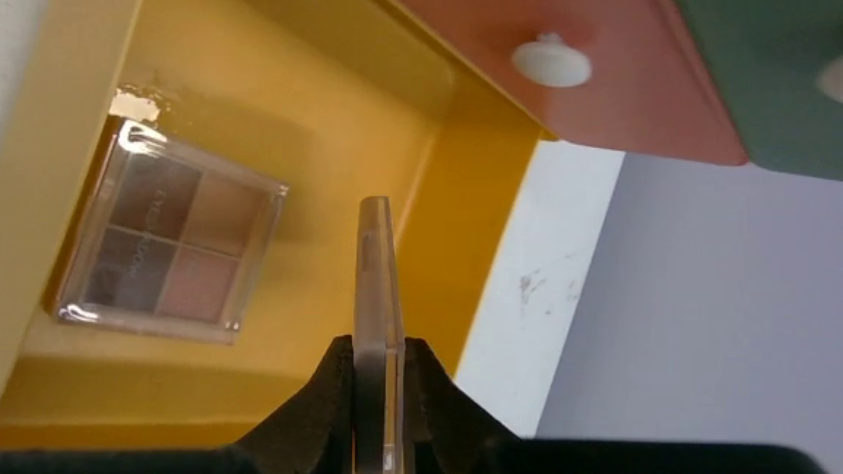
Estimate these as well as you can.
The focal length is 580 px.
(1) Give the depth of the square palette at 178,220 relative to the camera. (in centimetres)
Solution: 20.0
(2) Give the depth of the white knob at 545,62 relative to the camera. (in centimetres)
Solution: 15.3
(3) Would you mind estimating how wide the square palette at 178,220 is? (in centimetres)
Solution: 6.8
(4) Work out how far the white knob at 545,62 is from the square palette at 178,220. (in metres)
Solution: 0.130
